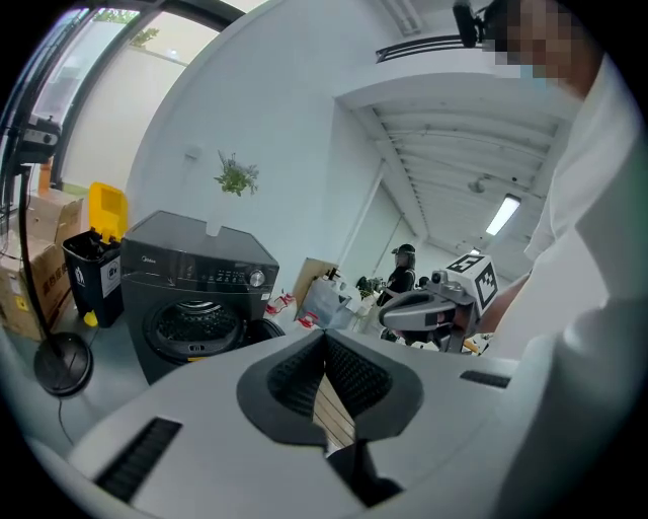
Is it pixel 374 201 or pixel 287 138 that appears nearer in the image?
pixel 287 138

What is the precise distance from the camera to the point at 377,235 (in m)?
2.980

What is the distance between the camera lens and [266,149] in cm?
98.9

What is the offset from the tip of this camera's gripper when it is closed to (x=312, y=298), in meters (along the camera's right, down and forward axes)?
(-0.157, 0.442, 1.757)

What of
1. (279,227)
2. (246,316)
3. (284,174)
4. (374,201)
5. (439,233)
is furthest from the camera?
(439,233)

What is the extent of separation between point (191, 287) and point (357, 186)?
77.49 inches

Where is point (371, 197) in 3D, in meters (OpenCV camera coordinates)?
(0.672, -0.889, 2.056)

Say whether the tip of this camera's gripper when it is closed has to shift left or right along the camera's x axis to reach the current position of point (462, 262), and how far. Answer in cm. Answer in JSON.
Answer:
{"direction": "right", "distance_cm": 23.1}

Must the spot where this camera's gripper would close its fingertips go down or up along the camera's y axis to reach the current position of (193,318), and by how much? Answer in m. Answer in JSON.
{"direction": "down", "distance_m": 0.212}

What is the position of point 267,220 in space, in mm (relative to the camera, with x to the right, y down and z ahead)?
(-488, -333, 1255)

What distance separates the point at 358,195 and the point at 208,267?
192.2 centimetres

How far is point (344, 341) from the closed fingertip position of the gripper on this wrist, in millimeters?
18

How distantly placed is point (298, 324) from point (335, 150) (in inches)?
66.00

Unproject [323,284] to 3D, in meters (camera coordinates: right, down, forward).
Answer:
(-0.010, 0.303, 1.799)

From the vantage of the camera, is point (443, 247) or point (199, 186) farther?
point (443, 247)

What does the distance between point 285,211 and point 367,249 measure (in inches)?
78.54

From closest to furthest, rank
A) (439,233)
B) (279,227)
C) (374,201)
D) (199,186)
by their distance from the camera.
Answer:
1. (199,186)
2. (279,227)
3. (374,201)
4. (439,233)

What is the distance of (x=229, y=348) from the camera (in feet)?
2.101

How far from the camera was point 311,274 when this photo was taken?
1.873 m

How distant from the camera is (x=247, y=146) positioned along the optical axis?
894 millimetres

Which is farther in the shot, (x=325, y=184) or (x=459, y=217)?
(x=459, y=217)

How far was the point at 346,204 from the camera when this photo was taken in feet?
6.019

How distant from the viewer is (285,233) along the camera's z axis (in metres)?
1.431

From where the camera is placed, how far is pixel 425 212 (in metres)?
3.401

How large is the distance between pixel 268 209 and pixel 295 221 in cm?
29.9

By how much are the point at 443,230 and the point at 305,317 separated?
15.461 feet

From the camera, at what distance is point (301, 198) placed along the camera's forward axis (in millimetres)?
1381
